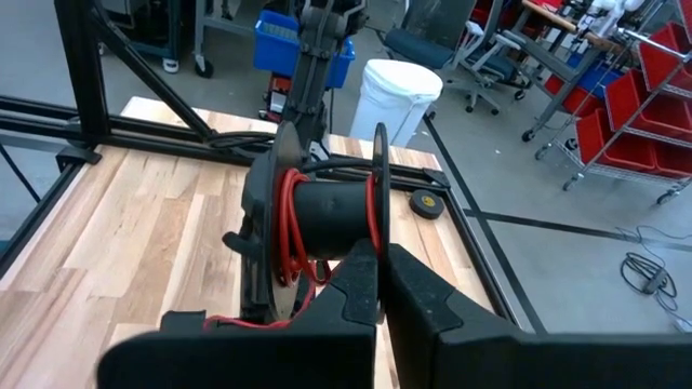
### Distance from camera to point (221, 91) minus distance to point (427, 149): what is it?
-0.35m

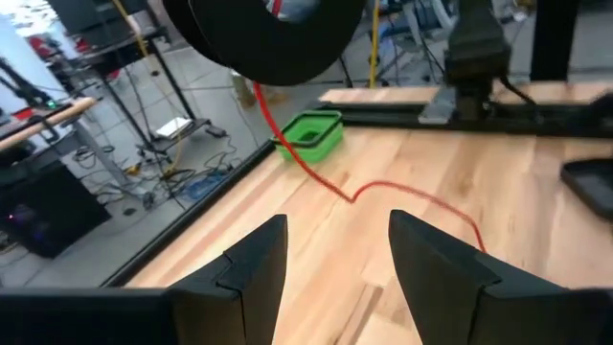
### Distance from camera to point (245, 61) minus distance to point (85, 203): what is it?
-2.07m

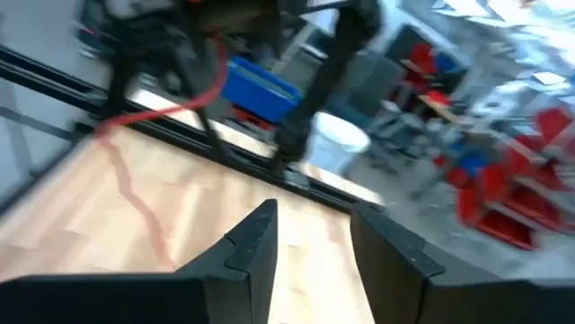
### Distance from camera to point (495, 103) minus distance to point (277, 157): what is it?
2.28m

